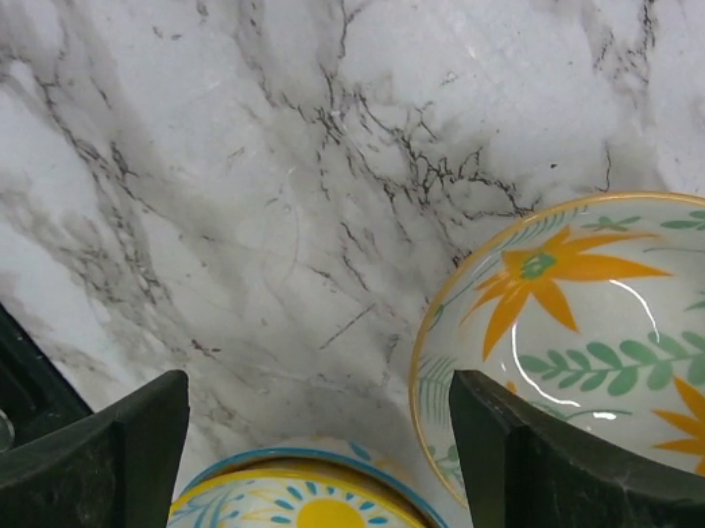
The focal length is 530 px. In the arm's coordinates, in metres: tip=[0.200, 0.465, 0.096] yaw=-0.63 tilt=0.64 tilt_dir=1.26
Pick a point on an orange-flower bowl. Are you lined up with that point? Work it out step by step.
Orange-flower bowl: pixel (618, 309)
Where the gripper would land if it went straight down: (364, 307)
Gap right in the image: about 0.094 m
Gap up in the image: about 0.008 m
Image right, in the arm's axes = (cos(yaw), sin(yaw)) = (cos(-0.63), sin(-0.63)) = (0.808, -0.589)
Image up, in the arm's axes = (-sin(yaw), cos(yaw)) = (0.589, 0.808)
Move = gap right * image right + gap up * image up = 0.094 * (0.808, -0.589) + 0.008 * (0.589, 0.808) = (0.081, -0.049) m
Goal = tip + move = (0.200, 0.465) + (0.081, -0.049) = (0.281, 0.416) m
Distance to move = sqrt(0.081^2 + (-0.049)^2) = 0.095 m
Lined up (within 0.02 m)? 0.095 >= 0.02, so no
